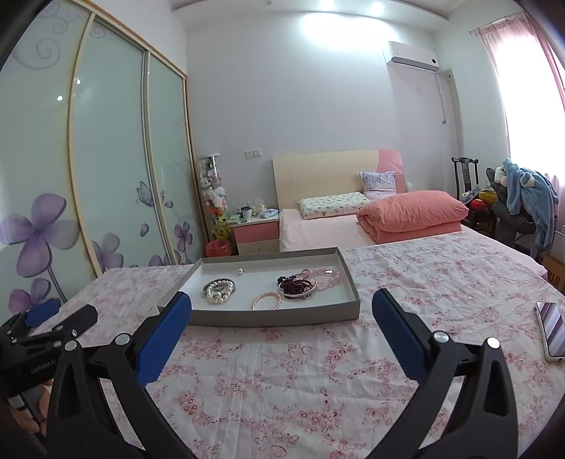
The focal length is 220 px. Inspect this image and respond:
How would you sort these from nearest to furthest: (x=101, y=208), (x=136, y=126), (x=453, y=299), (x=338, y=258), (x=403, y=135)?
(x=453, y=299) < (x=338, y=258) < (x=101, y=208) < (x=136, y=126) < (x=403, y=135)

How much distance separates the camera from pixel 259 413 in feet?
0.53

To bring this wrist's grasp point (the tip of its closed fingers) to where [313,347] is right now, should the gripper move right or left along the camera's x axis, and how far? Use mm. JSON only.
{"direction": "right", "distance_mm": 40}

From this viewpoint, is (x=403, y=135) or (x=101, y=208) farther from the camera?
(x=403, y=135)

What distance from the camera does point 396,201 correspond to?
126.5cm

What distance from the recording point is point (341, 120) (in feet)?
7.11

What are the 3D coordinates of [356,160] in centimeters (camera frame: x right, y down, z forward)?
(81.6, -75.2, 221.8)

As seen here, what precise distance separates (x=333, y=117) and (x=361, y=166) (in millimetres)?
631

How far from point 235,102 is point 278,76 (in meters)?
0.58

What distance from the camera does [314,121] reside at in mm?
2175

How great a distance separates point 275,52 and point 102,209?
2.40 meters

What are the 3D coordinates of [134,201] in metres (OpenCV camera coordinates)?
(-1.021, -0.192, 1.243)

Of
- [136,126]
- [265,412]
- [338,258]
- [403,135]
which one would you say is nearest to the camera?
[265,412]

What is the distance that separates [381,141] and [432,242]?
85.25 inches

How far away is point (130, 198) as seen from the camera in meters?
1.20

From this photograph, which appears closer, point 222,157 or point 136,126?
point 136,126

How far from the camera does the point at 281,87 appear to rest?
2.06 metres

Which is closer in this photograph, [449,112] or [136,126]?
[136,126]

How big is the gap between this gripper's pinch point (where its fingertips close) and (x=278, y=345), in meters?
0.18

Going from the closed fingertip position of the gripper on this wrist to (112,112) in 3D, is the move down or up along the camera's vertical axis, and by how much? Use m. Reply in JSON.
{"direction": "up", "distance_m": 0.802}

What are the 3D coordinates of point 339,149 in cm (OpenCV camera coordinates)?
(63.8, -88.4, 225.8)

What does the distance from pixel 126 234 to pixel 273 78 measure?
2143 mm

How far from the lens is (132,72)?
1.05 m

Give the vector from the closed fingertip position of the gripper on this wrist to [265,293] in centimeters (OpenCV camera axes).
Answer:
(-3.2, 8.1, 25.8)

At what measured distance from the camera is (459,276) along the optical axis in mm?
315

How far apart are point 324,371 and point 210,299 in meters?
0.25

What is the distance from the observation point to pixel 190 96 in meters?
2.06
